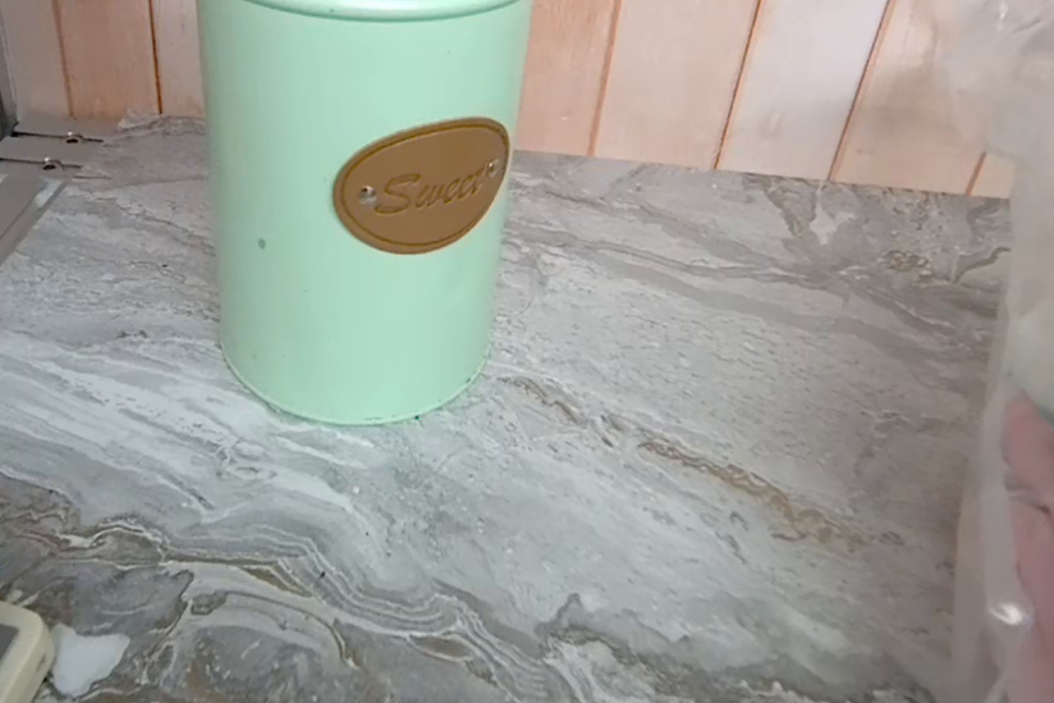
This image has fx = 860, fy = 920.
At what distance from the camera does the oval brown label appear in mm?
253 mm
